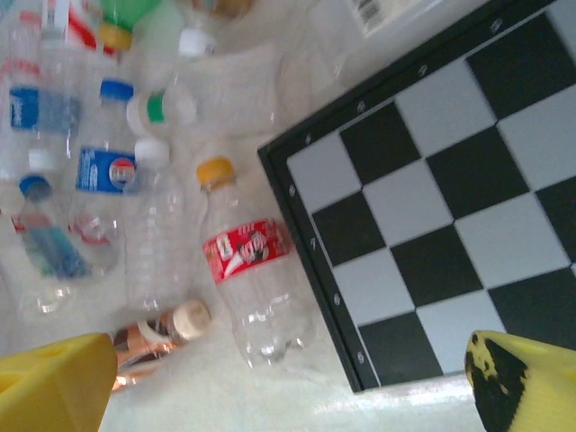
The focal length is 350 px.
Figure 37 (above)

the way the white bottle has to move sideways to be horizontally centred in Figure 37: right.
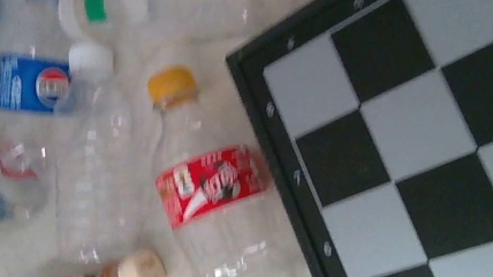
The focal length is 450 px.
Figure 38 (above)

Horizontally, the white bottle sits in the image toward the left.
